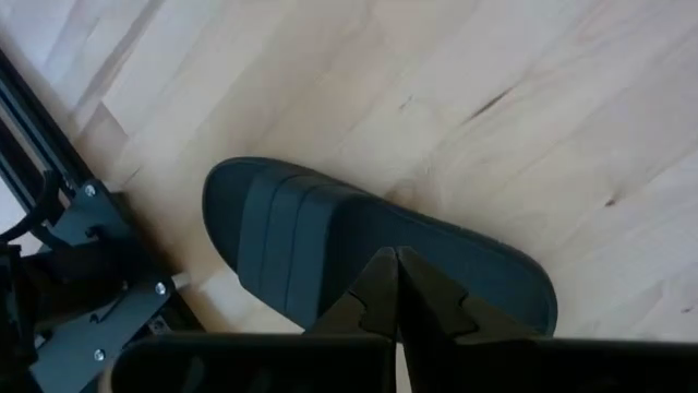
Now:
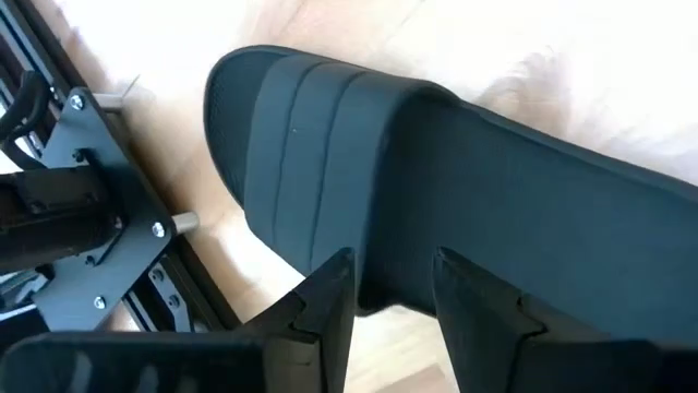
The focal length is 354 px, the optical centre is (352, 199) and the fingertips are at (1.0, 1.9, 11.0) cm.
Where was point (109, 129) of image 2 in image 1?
[118, 211]
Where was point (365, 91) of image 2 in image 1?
[318, 197]
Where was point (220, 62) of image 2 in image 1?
[216, 169]
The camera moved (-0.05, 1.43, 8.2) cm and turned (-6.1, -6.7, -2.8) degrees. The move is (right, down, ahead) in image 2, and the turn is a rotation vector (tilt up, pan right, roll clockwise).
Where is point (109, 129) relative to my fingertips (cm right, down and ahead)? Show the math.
Same point in image 1: (118, 211)
Lens distortion: small
Without the rotation = (118, 211) rotated by (6.1, 6.7, 2.8) degrees = (173, 164)
Parallax in x = 173 − 109 = 64 px
Pixels from centre = 173 − 352 = -179 px
Depth = (focal length × move right − pixels from centre × move ahead) / parallax = (354 × (-0.05) − (-179) × 8.2) / 64 = (-17.7 − (-1467.8)) / 64 = 1450.1 / 64 = 22.7 cm
Right of the camera ≈ -15.7 cm
Down from the camera ≈ -4.6 cm
From the fingertips = (right, down, depth) − fingertips = (-15.7, -4.6, 22.7) − (1.0, 1.9, 11.0) = (-16.7, -6.5, 11.7) cm
Between the fingers? no
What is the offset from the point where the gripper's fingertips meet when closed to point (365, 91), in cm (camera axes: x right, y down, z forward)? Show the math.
Same point in image 1: (318, 197)
Lens distortion: small
Without the rotation = (318, 197) rotated by (6.1, 6.7, 2.8) degrees = (361, 159)
Parallax in y = 159 − 91 = 68 px
Pixels from centre = 159 − 199 = -40 px
Depth = (focal length × move down − pixels from centre × move ahead) / parallax = (354 × 1.43 − (-40) × 8.2) / 68 = (506.22 − (-328)) / 68 = 834.22 / 68 = 12.3 cm
Right of the camera = (x − centre x) × depth / focal length = (365 − 352) × 12.3 / 354 = 0.5 cm
Down from the camera = (y − centre y) × depth / focal length = (91 − 199) × 12.3 / 354 = -3.8 cm
From the fingertips = (right, down, depth) − fingertips = (0.5, -3.8, 12.3) − (1.0, 1.9, 11.0) = (-0.5, -5.7, 1.3) cm
Between the fingers? no
